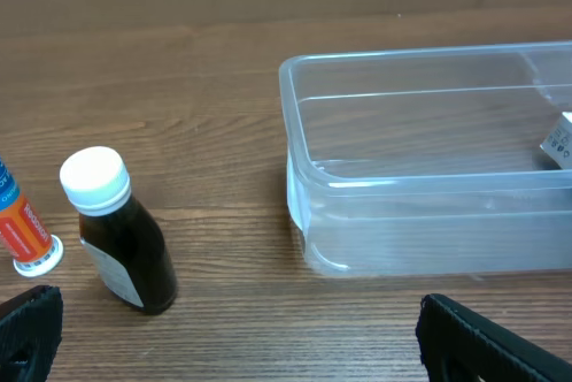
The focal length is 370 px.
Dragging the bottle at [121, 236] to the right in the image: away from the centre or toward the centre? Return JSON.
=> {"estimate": "toward the centre"}
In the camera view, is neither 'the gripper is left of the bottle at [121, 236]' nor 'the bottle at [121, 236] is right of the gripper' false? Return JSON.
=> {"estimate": "no"}
